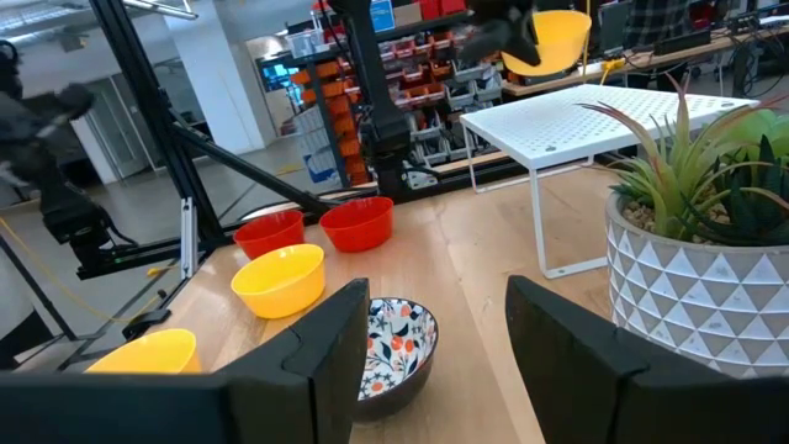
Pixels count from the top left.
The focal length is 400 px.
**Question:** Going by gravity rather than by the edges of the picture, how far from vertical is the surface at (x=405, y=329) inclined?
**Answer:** 34°.

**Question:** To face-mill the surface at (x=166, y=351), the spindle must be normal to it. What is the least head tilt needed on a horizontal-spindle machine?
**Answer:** 25°.

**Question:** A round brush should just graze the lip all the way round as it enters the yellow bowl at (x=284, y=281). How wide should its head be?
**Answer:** 111 mm.

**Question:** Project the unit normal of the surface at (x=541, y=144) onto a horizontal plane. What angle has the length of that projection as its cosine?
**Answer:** 90°.

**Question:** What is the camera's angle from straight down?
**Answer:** 68°.

